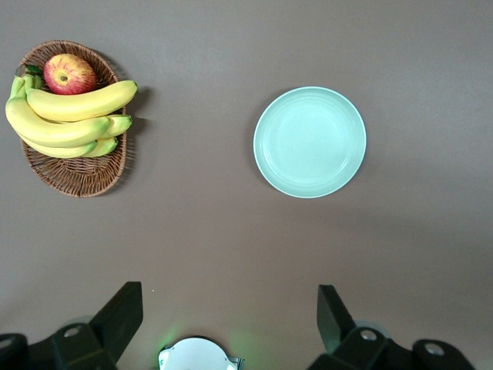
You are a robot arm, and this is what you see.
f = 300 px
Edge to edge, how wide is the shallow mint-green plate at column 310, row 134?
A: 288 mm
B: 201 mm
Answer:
B
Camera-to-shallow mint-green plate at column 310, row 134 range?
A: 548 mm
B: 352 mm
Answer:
A
